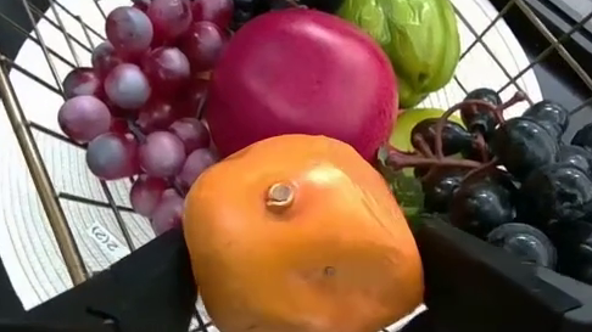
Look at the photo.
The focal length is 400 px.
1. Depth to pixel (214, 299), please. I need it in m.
Looks like 0.084m.
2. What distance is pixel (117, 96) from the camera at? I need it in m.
I'd estimate 0.152m.
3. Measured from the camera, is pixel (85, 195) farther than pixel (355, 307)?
Yes.
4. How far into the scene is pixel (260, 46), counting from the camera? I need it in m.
Pixel (260, 46) sits about 0.146m away.
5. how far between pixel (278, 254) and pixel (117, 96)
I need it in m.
~0.107m
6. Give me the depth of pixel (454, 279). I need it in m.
Roughly 0.085m.
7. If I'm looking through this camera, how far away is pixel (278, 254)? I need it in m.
I'd say 0.081m.
